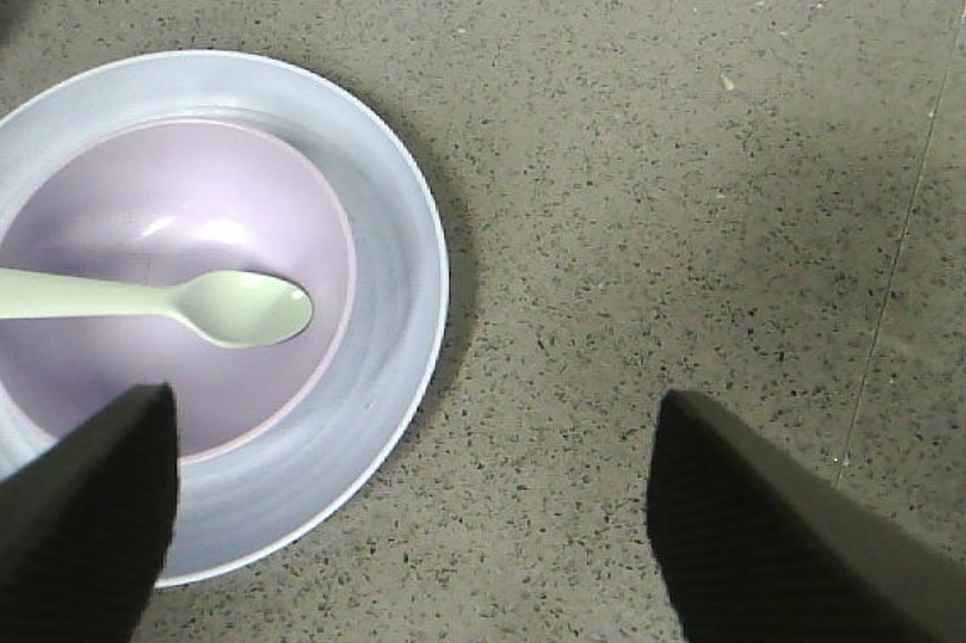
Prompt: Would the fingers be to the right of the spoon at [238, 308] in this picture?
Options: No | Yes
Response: Yes

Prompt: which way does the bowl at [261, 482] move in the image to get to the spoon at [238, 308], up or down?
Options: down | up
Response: up

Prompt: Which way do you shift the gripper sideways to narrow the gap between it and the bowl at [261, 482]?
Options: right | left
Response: left

